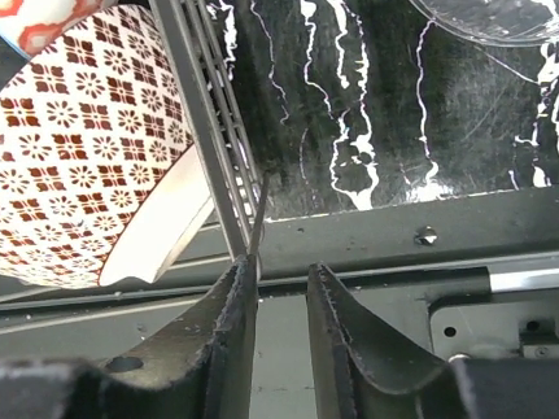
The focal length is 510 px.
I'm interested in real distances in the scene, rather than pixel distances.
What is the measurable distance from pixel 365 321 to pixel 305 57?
176 millimetres

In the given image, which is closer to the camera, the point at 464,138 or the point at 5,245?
the point at 5,245

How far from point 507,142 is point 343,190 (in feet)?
0.268

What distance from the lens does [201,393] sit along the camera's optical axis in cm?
7.6

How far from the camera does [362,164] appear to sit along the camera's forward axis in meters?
0.256

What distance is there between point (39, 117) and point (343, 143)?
13.9cm

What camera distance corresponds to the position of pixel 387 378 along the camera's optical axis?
0.067 m

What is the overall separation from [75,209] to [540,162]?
0.676 ft

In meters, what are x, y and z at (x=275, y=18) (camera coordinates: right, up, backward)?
(-0.002, 0.091, -0.243)

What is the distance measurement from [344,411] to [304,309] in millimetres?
208

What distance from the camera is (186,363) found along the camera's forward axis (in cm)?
7.7

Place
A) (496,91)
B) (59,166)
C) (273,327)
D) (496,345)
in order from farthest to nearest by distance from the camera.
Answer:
(273,327) > (496,345) > (496,91) > (59,166)

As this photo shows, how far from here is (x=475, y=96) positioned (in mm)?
233

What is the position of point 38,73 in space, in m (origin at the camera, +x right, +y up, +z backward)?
(-0.083, 0.047, -0.175)

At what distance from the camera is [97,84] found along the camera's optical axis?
18.8 centimetres

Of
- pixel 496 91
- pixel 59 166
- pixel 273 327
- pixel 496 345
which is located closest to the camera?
pixel 59 166

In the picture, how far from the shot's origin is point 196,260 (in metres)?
0.295

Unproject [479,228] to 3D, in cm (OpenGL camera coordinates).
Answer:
(10.6, -1.0, -26.9)

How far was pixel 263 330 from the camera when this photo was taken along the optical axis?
29.7 centimetres

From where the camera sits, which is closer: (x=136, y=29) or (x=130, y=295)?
(x=136, y=29)

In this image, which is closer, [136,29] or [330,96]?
[136,29]

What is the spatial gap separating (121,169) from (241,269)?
0.087 metres

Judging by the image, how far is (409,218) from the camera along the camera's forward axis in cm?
27.4
